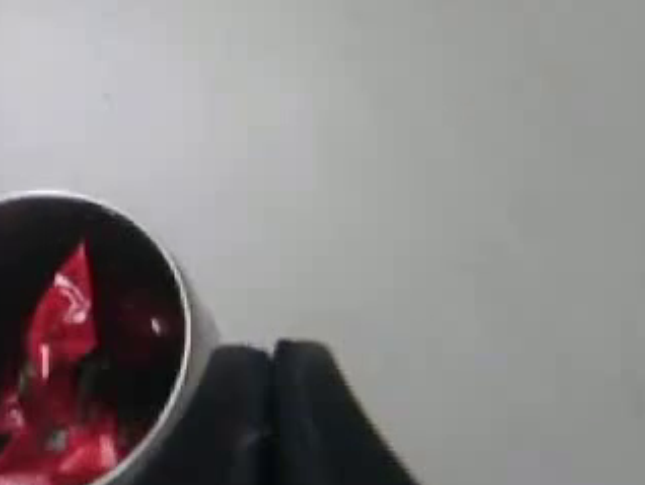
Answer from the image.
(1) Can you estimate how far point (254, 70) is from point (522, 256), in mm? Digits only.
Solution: 100
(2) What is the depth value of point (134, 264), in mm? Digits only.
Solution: 214
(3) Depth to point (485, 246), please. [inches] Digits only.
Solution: 11.4
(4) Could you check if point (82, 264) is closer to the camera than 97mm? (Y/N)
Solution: N
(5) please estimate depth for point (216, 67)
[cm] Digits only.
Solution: 31.2
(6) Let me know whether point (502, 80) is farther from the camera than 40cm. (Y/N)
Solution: N
